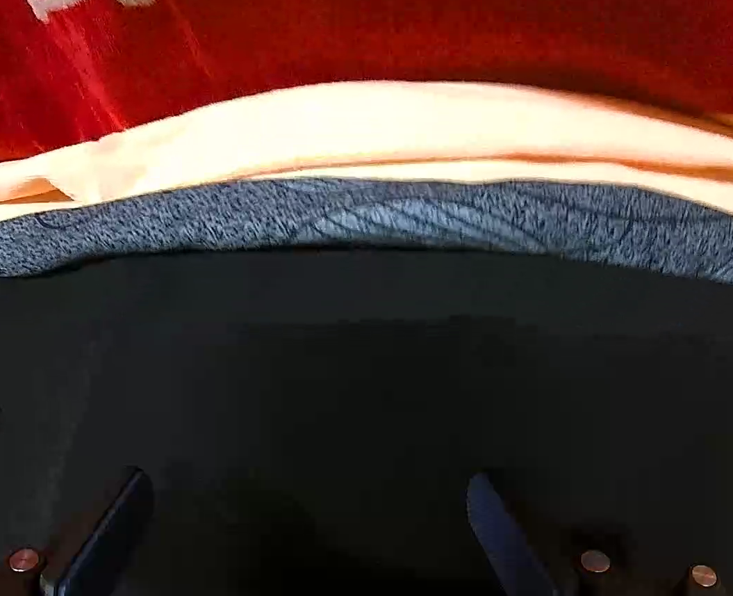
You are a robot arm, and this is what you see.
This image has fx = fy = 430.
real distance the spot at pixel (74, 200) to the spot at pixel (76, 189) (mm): 5
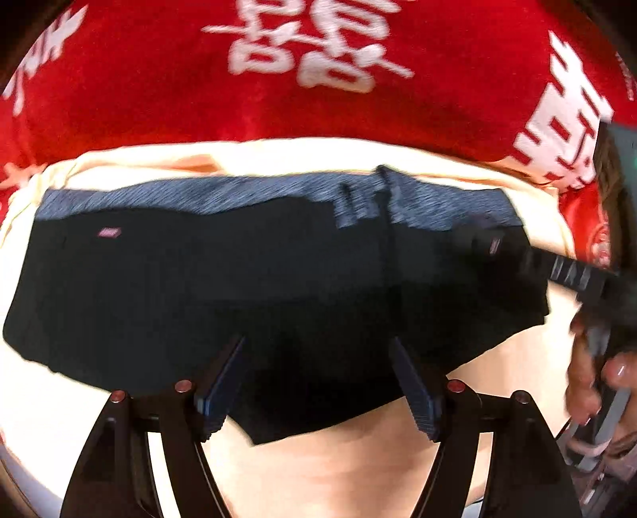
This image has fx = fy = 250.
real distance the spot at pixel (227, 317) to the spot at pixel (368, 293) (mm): 123
